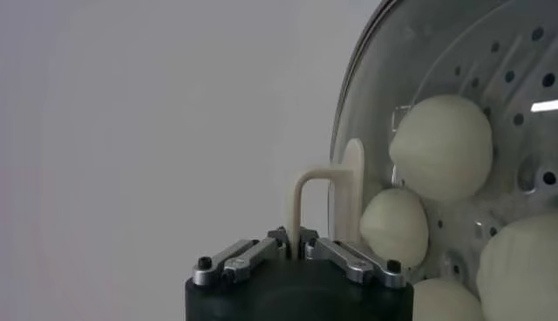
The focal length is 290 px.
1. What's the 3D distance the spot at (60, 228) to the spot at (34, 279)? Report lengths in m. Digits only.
0.100
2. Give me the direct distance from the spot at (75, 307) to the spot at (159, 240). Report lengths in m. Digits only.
0.190
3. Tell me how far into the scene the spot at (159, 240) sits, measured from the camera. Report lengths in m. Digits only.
0.494
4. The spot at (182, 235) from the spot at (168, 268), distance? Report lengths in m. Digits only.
0.064
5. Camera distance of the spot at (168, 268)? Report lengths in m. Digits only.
0.497
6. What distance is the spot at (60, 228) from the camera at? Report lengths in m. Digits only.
0.488
